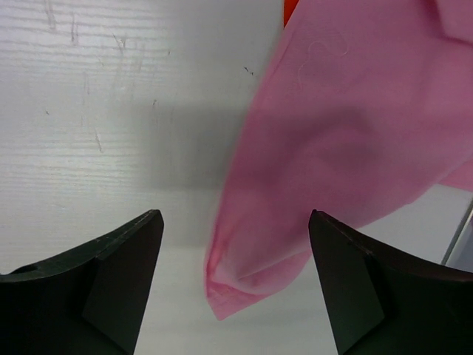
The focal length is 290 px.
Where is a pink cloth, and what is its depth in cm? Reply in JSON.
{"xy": [360, 117], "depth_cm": 16.8}
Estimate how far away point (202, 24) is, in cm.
14.5
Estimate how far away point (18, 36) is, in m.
0.136
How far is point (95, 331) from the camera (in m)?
0.080
